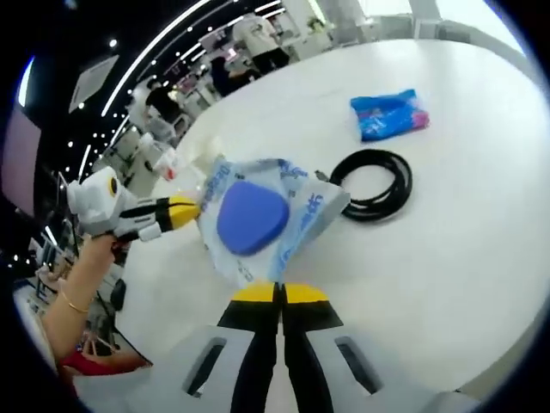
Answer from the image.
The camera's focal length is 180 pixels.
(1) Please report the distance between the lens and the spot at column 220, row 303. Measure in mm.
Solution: 198 millimeters
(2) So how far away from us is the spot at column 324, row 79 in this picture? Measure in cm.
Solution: 45.1 centimeters
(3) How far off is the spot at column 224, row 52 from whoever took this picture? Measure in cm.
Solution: 219.2 centimeters
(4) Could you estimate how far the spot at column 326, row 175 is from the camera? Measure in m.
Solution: 0.238 meters
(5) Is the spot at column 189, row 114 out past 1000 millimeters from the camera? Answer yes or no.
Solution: Yes
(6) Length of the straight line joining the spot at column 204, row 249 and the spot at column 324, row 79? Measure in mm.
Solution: 552 millimeters
